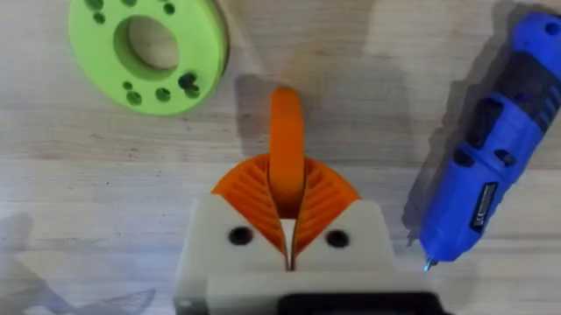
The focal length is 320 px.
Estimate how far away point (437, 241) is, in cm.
26.6
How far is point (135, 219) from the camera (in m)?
0.291
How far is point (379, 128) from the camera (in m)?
0.247
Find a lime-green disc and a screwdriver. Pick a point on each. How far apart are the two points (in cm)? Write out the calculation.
Lime-green disc: pixel (154, 91), depth ≈ 20.1 cm
Screwdriver: pixel (514, 113), depth ≈ 20.4 cm
Offset in the image plane ≈ 22.9 cm
Depth offset = 20.4 − 20.1 = 0.3 cm
Total distance = √(offset in the image plane² + depth offset²) = √(22.9² + 0.3²) = 22.9 cm
